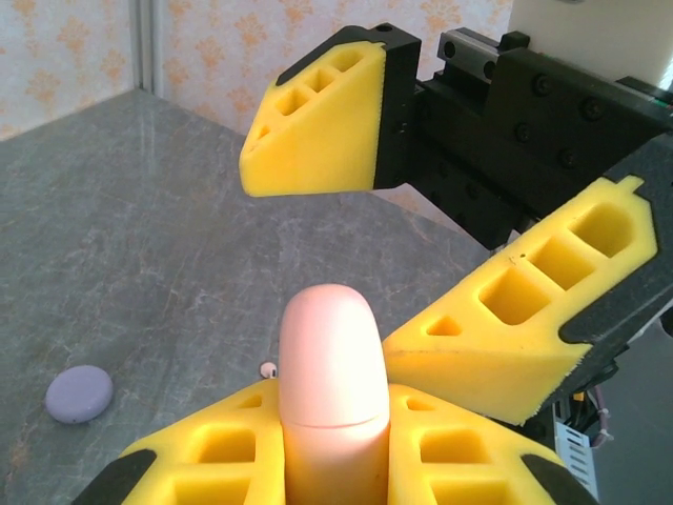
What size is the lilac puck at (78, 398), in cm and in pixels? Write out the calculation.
Physical size ≈ 4.7 cm
Edge pixels: (78, 366), (78, 422)
Size in pixels = 422 − 366 = 56 px
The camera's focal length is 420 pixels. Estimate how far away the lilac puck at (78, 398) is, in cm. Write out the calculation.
Distance from the camera = focal length × physical size / size in pixels = 420 × 4.7 / 56 = 35.2 cm
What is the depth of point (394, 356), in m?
0.086
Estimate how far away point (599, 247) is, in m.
0.090
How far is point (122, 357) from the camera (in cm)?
39.6
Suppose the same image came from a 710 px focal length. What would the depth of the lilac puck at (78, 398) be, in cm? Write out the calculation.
Distance from the camera = focal length × physical size / size in pixels = 710 × 4.7 / 56 = 59.6 cm
